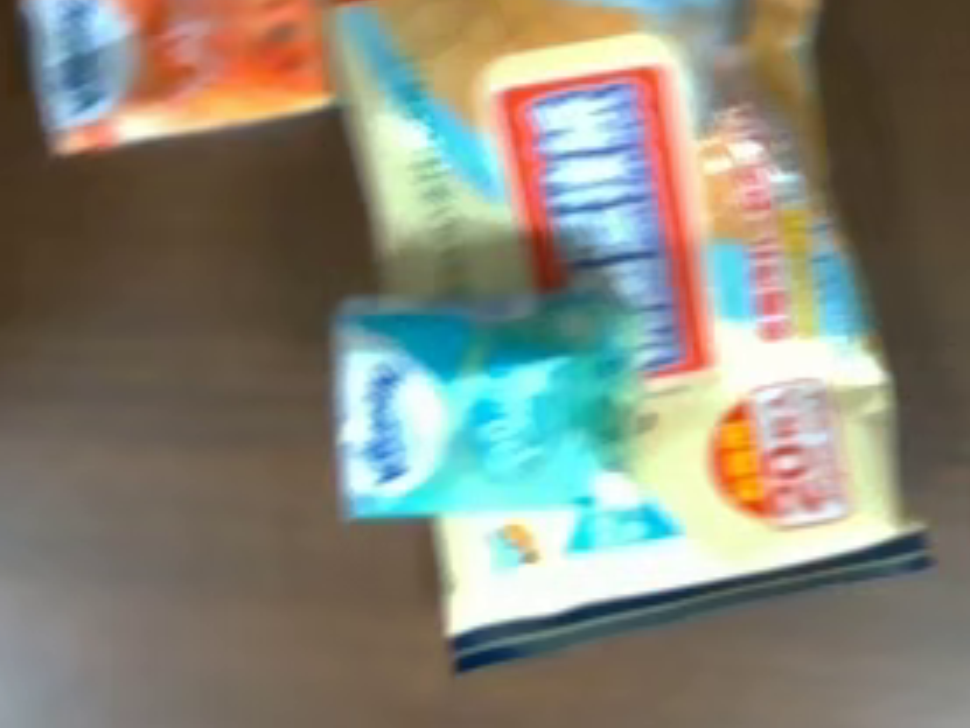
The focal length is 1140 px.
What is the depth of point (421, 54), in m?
0.281
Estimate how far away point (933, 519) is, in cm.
33.6
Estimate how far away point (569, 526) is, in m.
0.313
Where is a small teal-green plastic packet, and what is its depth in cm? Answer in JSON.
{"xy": [488, 386], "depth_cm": 27.2}
